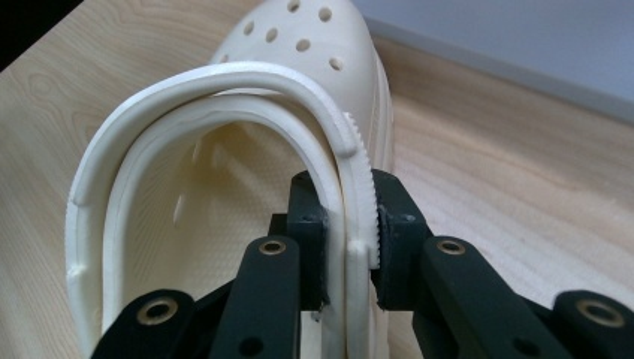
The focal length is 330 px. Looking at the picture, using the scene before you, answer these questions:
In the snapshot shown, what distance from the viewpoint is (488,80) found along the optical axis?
183 millimetres

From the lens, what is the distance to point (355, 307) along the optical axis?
0.079 meters

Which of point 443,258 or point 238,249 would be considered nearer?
point 443,258

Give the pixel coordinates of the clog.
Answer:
(299, 68)

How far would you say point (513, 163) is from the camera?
0.159m

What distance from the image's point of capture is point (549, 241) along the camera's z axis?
14.0 centimetres

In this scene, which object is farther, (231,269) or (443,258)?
(231,269)

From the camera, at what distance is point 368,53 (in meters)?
0.154

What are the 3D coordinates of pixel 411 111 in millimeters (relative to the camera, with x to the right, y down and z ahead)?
(55, -39, 186)

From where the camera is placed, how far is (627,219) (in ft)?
0.448

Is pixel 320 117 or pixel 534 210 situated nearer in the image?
pixel 320 117

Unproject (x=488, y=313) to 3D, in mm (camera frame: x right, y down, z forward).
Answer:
(28, 22, 53)

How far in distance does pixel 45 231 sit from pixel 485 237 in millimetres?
272

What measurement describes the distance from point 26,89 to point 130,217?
0.316 m

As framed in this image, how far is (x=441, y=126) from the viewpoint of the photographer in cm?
17.8

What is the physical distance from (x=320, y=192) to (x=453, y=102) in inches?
5.20

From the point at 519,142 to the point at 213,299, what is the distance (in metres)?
0.162

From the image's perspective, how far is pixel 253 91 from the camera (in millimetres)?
86
